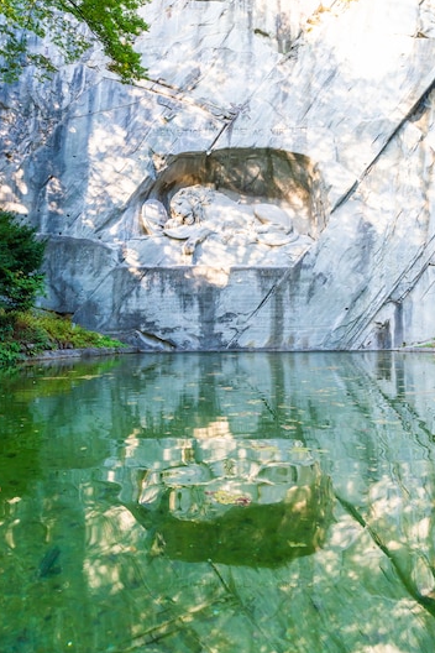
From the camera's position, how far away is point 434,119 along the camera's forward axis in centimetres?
1521

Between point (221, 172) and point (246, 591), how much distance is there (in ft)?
52.3

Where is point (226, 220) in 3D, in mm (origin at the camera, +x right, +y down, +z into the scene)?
(281, -3198, 16337)

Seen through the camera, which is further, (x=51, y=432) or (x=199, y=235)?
(x=199, y=235)

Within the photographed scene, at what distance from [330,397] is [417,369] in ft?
13.4

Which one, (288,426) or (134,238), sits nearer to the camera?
(288,426)

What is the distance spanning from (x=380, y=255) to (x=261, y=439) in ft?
41.5

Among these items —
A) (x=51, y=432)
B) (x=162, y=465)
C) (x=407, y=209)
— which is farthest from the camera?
(x=407, y=209)

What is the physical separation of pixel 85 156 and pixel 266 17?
679cm

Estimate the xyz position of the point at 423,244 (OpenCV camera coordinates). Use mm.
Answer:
(5742, -2298, 15069)

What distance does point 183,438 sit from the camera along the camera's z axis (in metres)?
3.36

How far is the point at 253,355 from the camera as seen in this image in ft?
43.1

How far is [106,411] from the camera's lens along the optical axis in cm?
436

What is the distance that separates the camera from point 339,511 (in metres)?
2.14

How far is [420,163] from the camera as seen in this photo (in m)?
15.1

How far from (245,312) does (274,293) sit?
3.14ft

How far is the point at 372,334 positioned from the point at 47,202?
990 centimetres

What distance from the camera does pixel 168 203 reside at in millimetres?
16996

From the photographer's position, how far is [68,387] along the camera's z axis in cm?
594

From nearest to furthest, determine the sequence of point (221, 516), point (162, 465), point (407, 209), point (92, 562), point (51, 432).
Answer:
point (92, 562), point (221, 516), point (162, 465), point (51, 432), point (407, 209)

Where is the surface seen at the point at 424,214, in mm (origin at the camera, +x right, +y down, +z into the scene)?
(5800, -3138, 15093)

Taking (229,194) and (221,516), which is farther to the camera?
(229,194)

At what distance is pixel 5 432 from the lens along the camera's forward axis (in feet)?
11.5
